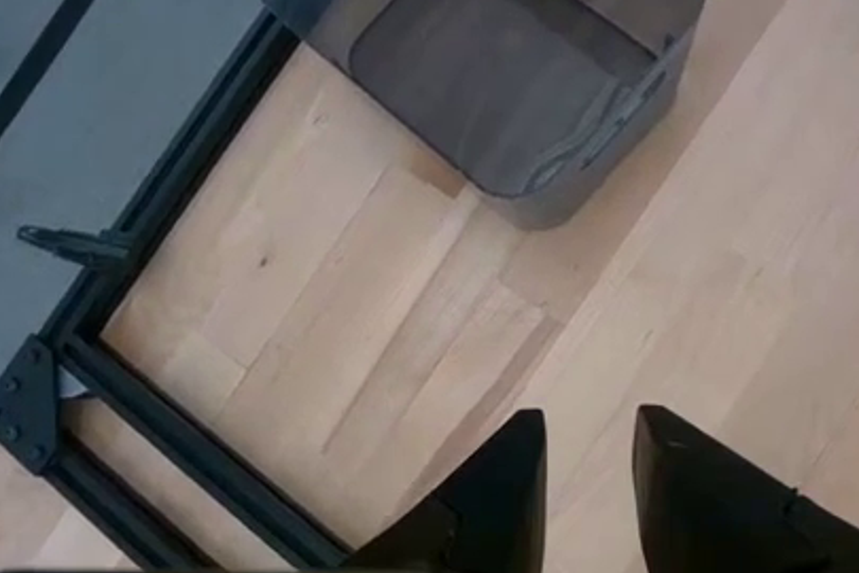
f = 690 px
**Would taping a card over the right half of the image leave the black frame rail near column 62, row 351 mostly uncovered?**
Yes

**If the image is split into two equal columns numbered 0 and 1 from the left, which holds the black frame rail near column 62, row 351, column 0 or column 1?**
Column 0

